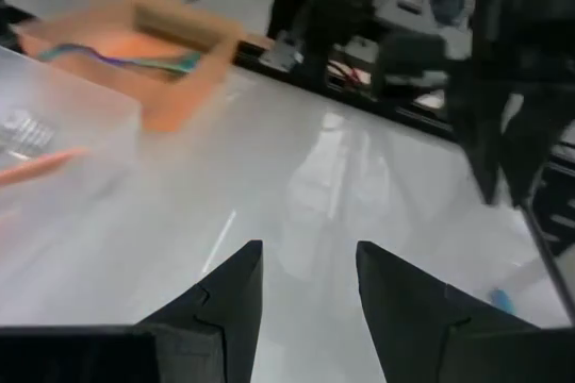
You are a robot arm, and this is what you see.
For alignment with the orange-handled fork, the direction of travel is left.
